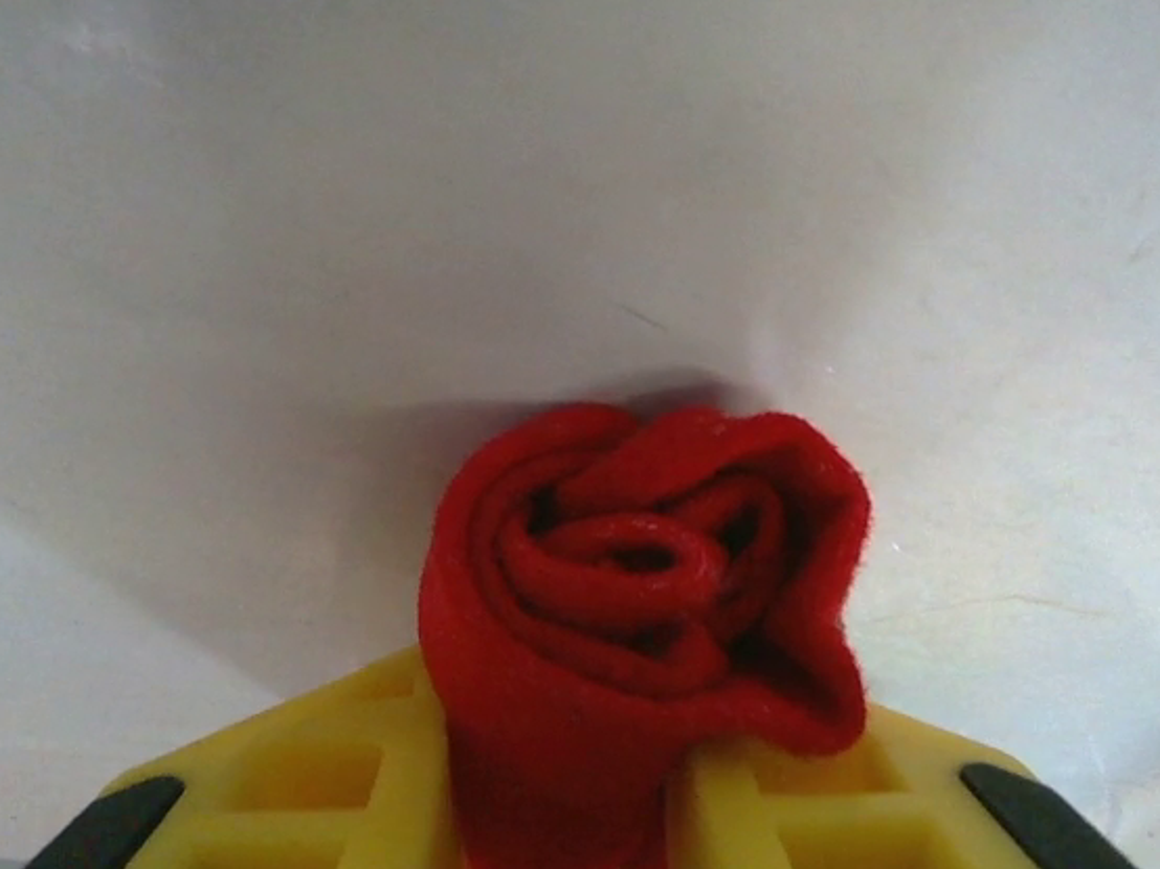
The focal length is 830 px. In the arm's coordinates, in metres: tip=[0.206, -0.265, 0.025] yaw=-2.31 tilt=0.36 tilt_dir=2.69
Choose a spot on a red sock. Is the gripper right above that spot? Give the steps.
Red sock: at (641, 578)
Going straight down, the gripper lands at: (558, 611)
Offset right in the picture ≈ 0.006 m
Offset up in the picture ≈ 0.029 m
Picture right, in the arm's axes = (cos(yaw), sin(yaw)) = (cos(-2.31), sin(-2.31)) = (-0.674, -0.739)
Picture up, in the arm's axes = (-sin(yaw), cos(yaw)) = (0.739, -0.674)
Move = offset right × picture right + offset up × picture up = 0.006 × (-0.674, -0.739) + 0.029 × (0.739, -0.674) = (0.017, -0.024) m
Target = tip + move = (0.206, -0.265) + (0.017, -0.024) = (0.223, -0.289) m
Length of the move = √(0.017² + (-0.024)²) = 0.029 m
Lined up (within 0.02 m)? 0.029 ≥ 0.02, so no
